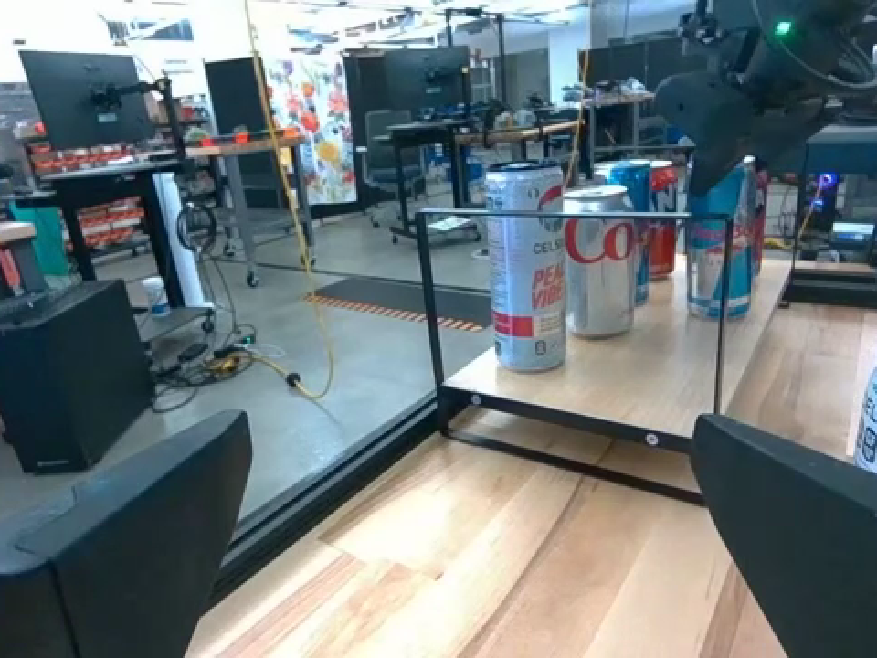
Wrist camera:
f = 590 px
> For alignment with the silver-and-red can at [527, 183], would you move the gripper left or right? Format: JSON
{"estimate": "right"}
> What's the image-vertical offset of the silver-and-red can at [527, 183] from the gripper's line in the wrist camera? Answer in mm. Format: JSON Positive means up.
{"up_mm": 12}
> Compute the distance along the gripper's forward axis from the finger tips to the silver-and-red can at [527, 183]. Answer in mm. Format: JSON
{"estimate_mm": 348}
